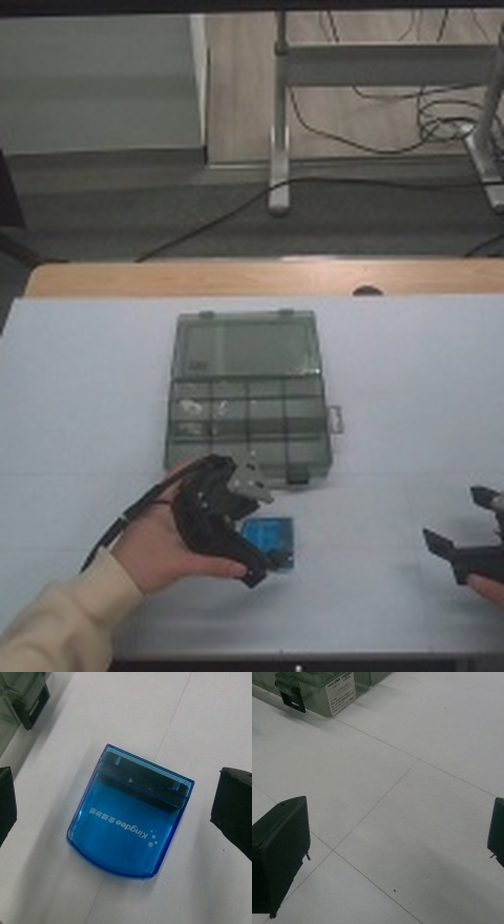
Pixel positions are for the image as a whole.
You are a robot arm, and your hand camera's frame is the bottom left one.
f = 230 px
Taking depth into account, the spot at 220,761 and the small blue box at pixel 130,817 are eight centimetres apart.
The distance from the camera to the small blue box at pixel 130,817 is eleven centimetres.
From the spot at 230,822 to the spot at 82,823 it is six centimetres.
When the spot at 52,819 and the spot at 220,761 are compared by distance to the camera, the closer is the spot at 52,819.
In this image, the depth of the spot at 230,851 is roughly fourteen centimetres.
